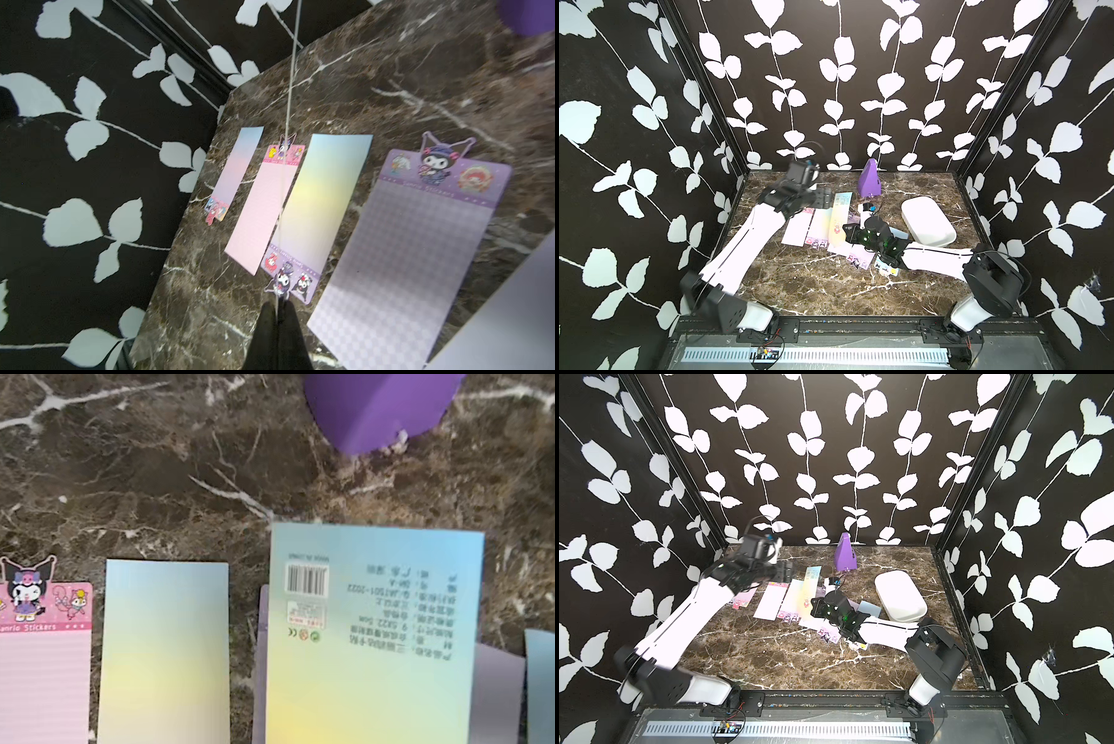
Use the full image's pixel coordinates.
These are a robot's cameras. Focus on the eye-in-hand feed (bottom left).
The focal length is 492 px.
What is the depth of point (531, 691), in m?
0.395
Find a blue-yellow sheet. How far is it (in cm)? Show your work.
Position in the image: (165, 691)
Opposite edges: (96, 736), (229, 736)
Apparent size = 229 - 96 = 133 px
True size ~ 9.5 cm
Distance = focal length * true size / apparent size = 492 * 9.5 / 133 = 35.1 cm
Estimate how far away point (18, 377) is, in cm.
42.4
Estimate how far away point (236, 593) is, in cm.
39.1
